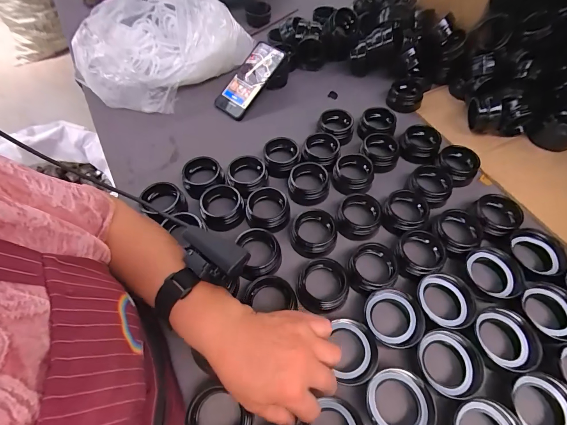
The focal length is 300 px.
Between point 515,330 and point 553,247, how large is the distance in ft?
0.433

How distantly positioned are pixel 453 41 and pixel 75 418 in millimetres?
786

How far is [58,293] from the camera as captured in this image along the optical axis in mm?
226

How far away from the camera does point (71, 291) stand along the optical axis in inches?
9.31

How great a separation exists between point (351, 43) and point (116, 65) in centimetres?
48.4

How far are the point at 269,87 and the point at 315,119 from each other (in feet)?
0.523

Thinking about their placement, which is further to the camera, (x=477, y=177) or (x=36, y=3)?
(x=36, y=3)

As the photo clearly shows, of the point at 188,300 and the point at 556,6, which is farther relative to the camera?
the point at 556,6

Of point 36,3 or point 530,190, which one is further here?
point 36,3

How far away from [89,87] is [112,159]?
0.648 feet

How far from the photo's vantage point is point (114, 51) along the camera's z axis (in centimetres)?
60.6

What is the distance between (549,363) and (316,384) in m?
0.271

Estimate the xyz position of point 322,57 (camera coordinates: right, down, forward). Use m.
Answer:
(0.090, -0.361, 0.702)

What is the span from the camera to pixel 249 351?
261 mm

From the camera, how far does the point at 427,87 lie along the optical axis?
0.618 meters

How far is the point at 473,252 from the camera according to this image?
1.302 ft

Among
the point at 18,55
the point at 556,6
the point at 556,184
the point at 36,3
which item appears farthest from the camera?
the point at 18,55

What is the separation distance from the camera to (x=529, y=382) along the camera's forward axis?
1.050 ft

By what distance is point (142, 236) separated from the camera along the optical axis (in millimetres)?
332

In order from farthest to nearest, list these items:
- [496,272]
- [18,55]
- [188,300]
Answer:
[18,55]
[496,272]
[188,300]

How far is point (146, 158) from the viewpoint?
0.541 meters

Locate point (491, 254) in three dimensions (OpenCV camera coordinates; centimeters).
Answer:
(26.6, 5.4, 38.6)

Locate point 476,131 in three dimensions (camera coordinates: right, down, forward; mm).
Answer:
(346, -144, 541)
